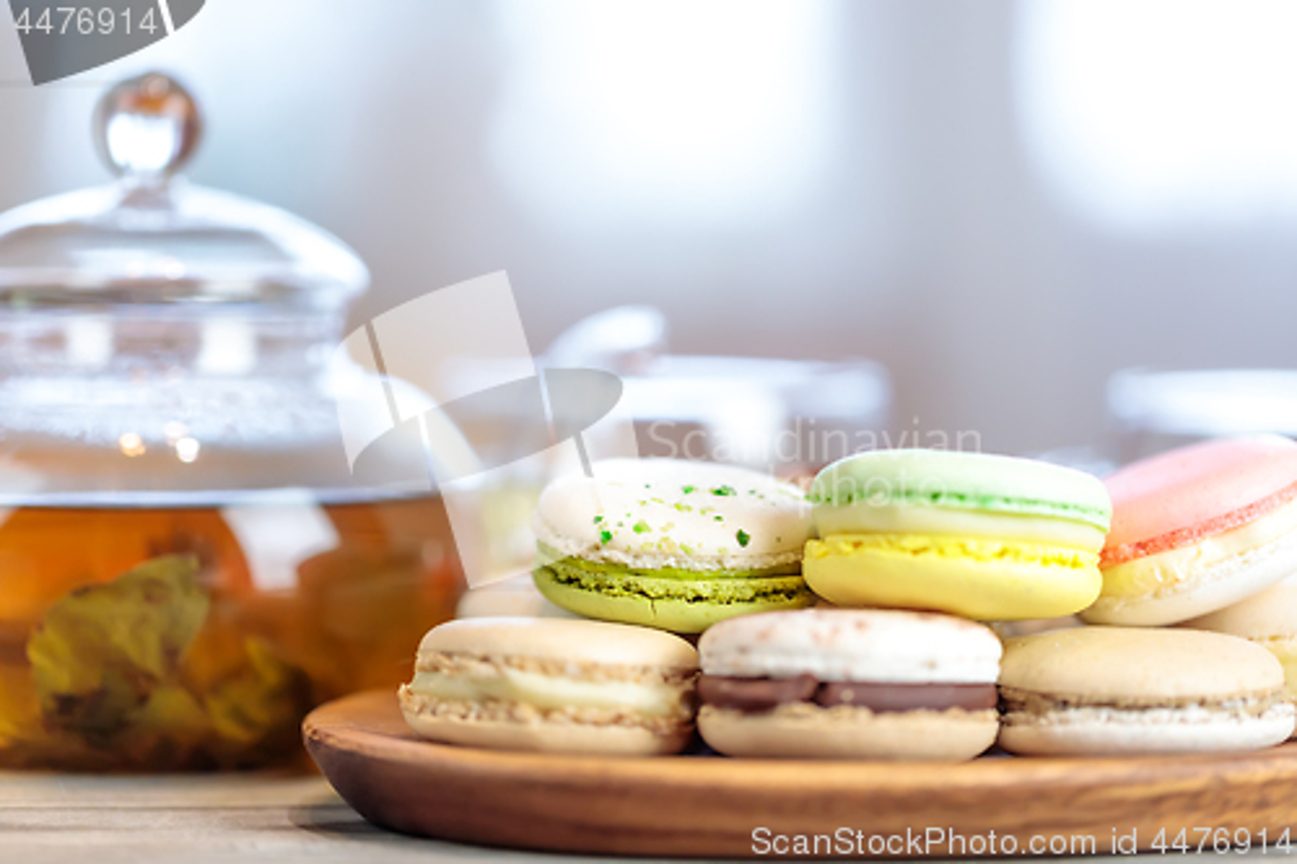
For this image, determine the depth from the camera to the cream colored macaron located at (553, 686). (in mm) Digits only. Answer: 295
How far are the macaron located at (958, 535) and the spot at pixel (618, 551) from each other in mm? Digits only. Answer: 56
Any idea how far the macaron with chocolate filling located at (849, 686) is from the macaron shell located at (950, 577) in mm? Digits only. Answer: 24
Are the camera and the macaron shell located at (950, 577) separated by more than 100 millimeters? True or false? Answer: True
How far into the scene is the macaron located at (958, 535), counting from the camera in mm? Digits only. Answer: 298
